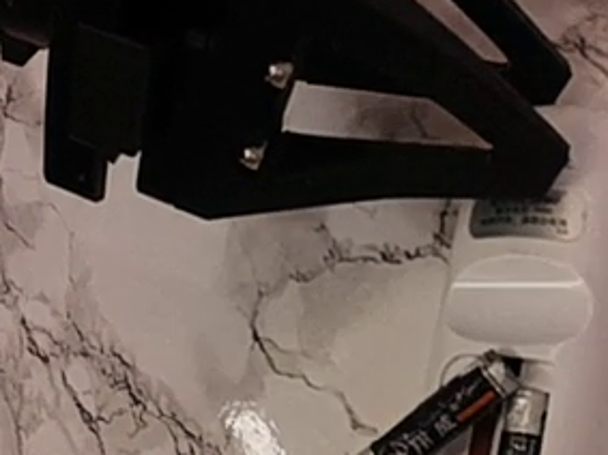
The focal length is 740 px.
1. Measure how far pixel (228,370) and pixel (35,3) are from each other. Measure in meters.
0.12 meters
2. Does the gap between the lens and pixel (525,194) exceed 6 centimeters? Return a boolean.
true
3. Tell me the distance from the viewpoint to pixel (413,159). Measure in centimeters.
15 centimeters
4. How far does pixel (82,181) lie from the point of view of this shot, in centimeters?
15 centimeters
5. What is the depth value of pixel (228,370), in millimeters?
215 millimeters
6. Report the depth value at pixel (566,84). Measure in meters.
0.18 meters
